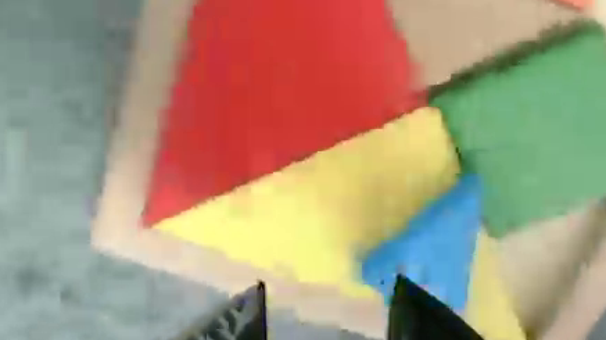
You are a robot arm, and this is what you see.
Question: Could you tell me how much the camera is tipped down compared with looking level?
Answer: Approx. 70 deg.

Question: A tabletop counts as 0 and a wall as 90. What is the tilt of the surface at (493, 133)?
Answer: Approx. 1 deg.

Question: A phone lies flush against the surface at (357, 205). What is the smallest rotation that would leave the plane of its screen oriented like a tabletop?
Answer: Approx. 2 deg.

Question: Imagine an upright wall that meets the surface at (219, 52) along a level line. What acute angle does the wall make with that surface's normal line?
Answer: Approx. 2 deg.

